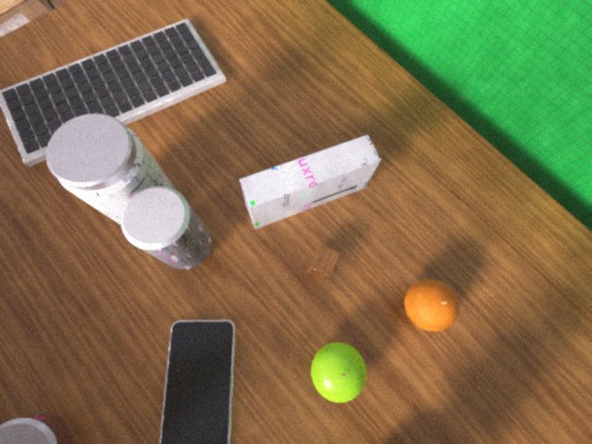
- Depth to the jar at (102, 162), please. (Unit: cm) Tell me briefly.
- 30.7 centimetres from the camera.
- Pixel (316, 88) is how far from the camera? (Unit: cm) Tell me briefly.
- Estimated at 52.7 centimetres.
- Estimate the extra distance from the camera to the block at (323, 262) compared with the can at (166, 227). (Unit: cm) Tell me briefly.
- Estimated 8.2 centimetres.
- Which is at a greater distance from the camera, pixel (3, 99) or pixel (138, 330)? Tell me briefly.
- Pixel (3, 99), it's more distant.
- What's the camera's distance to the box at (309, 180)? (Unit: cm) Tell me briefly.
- That's 38.4 centimetres.
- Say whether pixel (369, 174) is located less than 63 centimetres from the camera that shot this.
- Yes.
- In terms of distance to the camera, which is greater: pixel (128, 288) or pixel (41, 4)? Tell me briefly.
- It would be pixel (41, 4).
